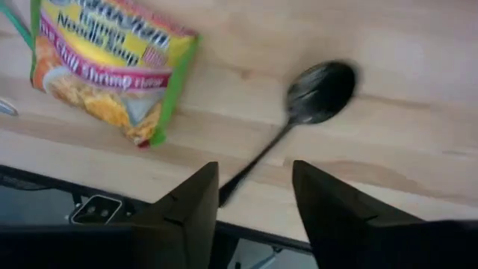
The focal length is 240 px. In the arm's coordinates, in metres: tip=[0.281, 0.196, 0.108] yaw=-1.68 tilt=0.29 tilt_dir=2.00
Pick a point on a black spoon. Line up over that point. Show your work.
Black spoon: pixel (317, 93)
Spot straight below the gripper: (284, 90)
Offset right in the picture ≈ 0.027 m
Offset up in the picture ≈ 0.004 m
Picture right, in the arm's axes = (cos(yaw), sin(yaw)) = (cos(-1.68), sin(-1.68)) = (-0.109, -0.994)
Picture up, in the arm's axes = (-sin(yaw), cos(yaw)) = (0.994, -0.109)
Move = offset right × picture right + offset up × picture up = 0.027 × (-0.109, -0.994) + 0.004 × (0.994, -0.109) = (0.001, -0.027) m
Target = tip + move = (0.281, 0.196) + (0.001, -0.027) = (0.282, 0.169) m
Length of the move = √(0.001² + (-0.027)²) = 0.027 m
Lined up before moving (within 0.02 m)? 0.027 ≥ 0.02, so no
